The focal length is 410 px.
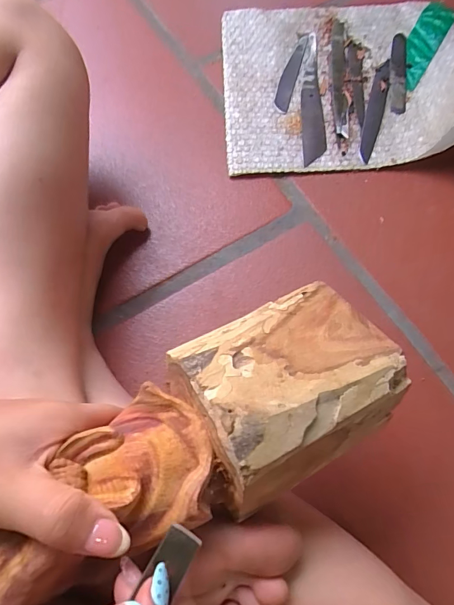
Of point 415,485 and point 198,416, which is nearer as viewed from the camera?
point 198,416

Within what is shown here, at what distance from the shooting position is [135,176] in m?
0.478

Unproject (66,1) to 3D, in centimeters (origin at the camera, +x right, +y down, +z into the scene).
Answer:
(-24.8, -46.6, 63.5)

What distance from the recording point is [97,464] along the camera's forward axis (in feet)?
0.628

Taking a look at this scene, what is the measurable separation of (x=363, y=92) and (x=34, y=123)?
41.6 centimetres

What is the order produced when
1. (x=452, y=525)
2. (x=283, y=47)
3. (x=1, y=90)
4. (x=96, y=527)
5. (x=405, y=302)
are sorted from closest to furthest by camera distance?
(x=96, y=527) < (x=1, y=90) < (x=452, y=525) < (x=405, y=302) < (x=283, y=47)

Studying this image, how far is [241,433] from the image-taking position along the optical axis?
0.185 meters

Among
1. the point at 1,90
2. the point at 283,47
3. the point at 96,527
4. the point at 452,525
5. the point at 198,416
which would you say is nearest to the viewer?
the point at 96,527

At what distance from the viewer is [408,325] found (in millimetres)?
410

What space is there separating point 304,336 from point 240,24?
55.4cm

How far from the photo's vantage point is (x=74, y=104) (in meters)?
0.333

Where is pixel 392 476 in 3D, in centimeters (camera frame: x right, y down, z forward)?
(14.9, 15.7, 37.0)

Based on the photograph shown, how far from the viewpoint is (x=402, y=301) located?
0.423 metres

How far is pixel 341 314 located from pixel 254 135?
333 mm

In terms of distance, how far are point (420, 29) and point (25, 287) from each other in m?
0.641

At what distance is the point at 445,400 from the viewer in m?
0.384

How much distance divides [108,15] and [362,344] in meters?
0.661

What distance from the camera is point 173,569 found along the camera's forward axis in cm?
16.8

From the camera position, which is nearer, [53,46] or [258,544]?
[258,544]

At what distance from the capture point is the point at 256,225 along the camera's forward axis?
1.503ft

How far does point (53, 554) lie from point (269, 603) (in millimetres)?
122

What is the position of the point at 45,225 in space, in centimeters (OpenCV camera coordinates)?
(-14.0, -6.0, 31.6)

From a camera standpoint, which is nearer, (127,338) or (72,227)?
(72,227)
